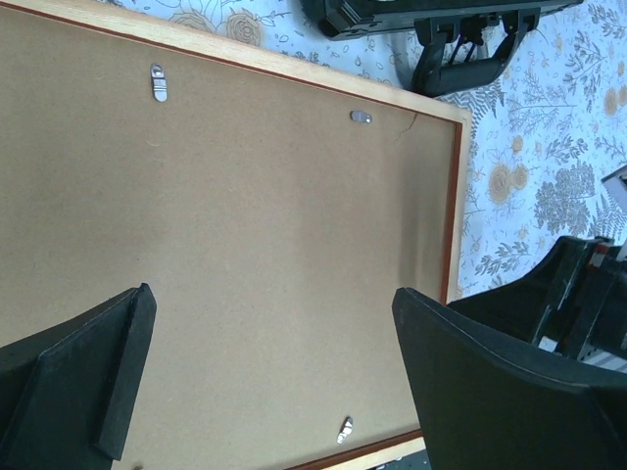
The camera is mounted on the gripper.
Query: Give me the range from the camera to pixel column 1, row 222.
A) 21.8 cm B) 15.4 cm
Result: A
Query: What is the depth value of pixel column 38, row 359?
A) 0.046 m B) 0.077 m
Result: B
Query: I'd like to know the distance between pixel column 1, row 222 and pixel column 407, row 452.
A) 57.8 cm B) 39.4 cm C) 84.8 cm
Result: B
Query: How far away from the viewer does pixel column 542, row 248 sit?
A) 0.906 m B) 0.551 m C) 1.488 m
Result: B
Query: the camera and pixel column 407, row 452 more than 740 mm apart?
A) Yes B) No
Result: B
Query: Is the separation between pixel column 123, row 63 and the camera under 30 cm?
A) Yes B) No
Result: A
